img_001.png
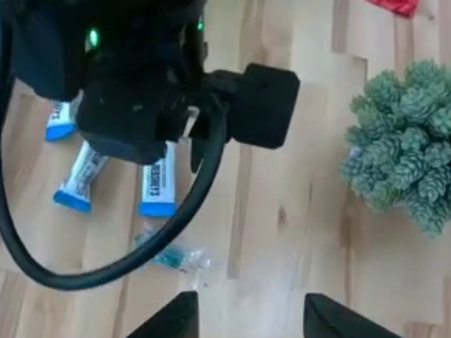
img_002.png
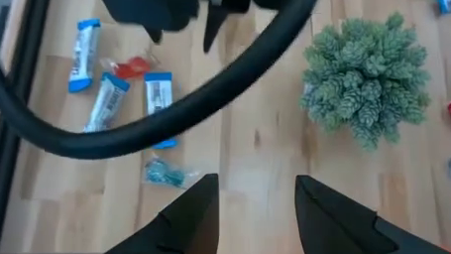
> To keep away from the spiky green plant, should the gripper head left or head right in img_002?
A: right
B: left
B
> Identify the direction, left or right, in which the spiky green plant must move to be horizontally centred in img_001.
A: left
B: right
A
